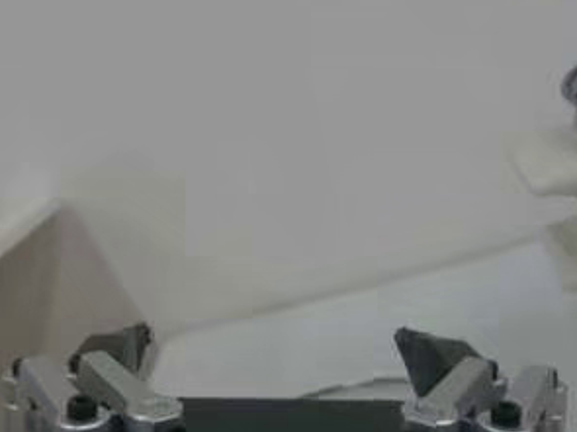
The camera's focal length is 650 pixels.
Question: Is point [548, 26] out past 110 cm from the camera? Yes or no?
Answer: no

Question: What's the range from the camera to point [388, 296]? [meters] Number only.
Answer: 0.677

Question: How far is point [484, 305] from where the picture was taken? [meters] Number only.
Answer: 0.603

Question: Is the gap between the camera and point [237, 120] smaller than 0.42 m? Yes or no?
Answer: no

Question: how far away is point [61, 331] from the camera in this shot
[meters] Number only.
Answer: 0.754

